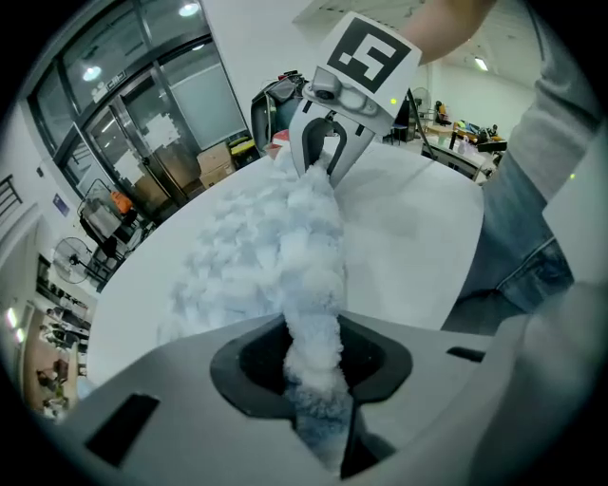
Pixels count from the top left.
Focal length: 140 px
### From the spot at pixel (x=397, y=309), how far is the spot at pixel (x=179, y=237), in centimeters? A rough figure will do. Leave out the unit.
40

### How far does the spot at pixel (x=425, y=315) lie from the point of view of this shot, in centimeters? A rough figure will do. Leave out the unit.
10

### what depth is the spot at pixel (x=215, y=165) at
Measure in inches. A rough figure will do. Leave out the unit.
66

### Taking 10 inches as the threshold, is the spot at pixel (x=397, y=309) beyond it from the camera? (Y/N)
N.

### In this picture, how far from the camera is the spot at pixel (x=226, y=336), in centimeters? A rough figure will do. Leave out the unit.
6

